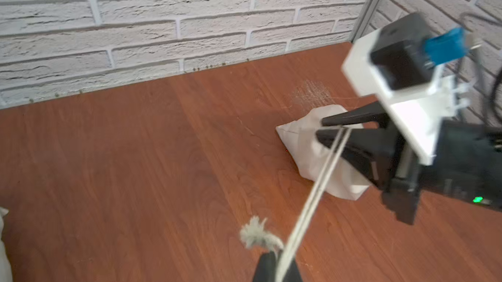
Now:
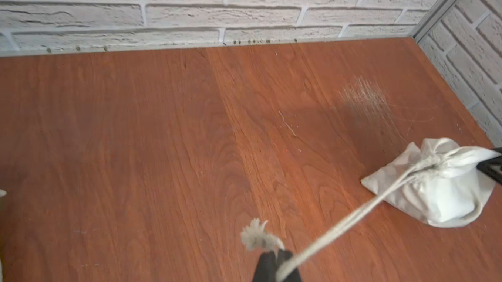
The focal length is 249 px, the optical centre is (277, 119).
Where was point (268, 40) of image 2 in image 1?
[223, 63]
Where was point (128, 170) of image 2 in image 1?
[110, 183]
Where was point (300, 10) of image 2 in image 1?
[245, 34]
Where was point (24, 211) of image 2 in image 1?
[24, 227]
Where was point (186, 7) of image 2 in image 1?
[146, 46]
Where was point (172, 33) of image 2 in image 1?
[138, 70]
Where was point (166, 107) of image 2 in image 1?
[138, 129]
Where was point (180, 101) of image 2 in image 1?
[150, 122]
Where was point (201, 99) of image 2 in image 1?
[168, 118]
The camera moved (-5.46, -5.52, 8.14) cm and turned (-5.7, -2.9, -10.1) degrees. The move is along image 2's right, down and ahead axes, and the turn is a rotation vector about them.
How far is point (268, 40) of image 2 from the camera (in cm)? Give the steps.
Same point in image 1: (223, 63)
Lens distortion: small, but non-square pixels can throw off triangulation
Estimated depth ≈ 54.7 cm
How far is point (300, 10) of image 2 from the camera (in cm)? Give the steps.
Same point in image 1: (245, 34)
Lens distortion: small, but non-square pixels can throw off triangulation
Estimated depth ≈ 51.4 cm
